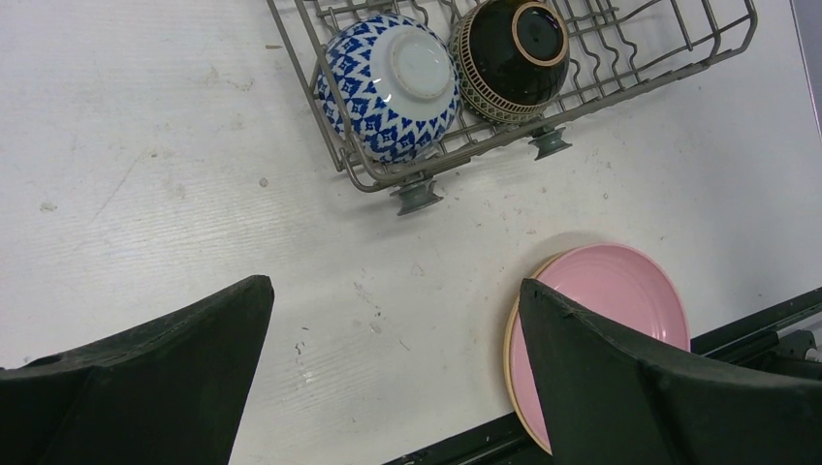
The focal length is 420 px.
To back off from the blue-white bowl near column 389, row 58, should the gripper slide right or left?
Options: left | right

right

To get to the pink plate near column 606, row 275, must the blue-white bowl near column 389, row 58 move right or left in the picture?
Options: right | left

right

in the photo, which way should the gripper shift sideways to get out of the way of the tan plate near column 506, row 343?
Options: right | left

left

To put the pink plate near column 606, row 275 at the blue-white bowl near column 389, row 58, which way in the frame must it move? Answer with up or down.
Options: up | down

up

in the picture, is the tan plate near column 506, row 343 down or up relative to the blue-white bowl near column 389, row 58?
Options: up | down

down

